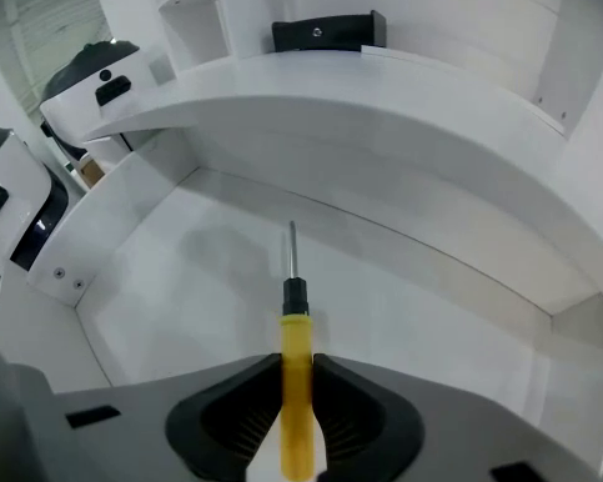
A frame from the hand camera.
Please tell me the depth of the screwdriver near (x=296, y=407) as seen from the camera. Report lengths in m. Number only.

0.084

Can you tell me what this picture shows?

A robot gripper with black fingers holds a yellow-handled screwdriver over a white surface with white panels around it.

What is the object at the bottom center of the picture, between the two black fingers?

a screwdriver

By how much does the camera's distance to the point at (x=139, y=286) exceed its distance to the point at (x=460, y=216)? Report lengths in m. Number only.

0.033

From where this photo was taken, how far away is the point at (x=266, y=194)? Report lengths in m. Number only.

0.217

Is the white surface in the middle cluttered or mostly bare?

mostly bare

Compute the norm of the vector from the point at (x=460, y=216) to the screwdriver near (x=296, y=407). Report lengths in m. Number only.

0.178

